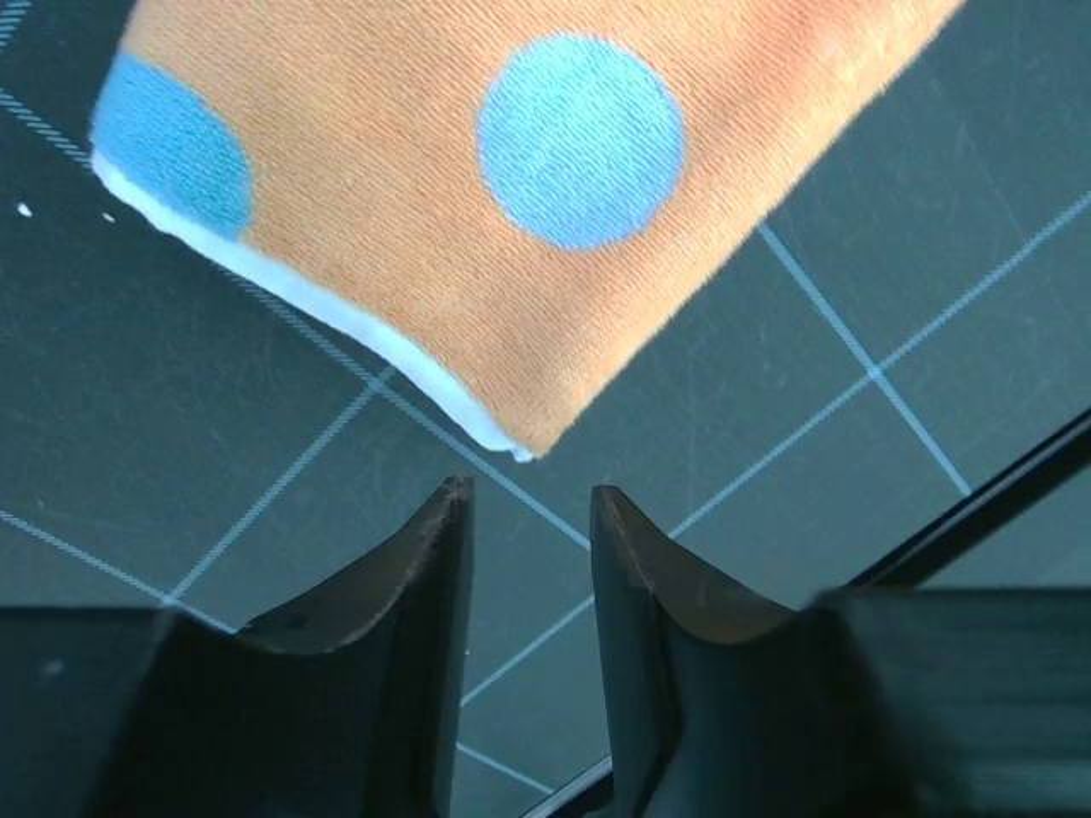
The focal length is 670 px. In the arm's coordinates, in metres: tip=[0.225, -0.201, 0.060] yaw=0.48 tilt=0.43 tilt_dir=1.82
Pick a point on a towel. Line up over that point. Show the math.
Towel: at (495, 188)
Going straight down, the gripper lands at: (525, 455)
Gap right in the image ~ -0.006 m
Gap up in the image ~ 0.062 m
Image right, in the arm's axes = (cos(yaw), sin(yaw)) = (cos(0.48), sin(0.48)) = (0.887, 0.462)
Image up, in the arm's axes = (-sin(yaw), cos(yaw)) = (-0.462, 0.887)
Move = gap right * image right + gap up * image up = -0.006 * (0.887, 0.462) + 0.062 * (-0.462, 0.887) = (-0.034, 0.052) m
Goal = tip + move = (0.225, -0.201) + (-0.034, 0.052) = (0.191, -0.149) m
Distance to move = sqrt((-0.034)**2 + 0.052**2) = 0.062 m
Lined up to begin with (within 0.02 m)? 0.062 >= 0.02, so no
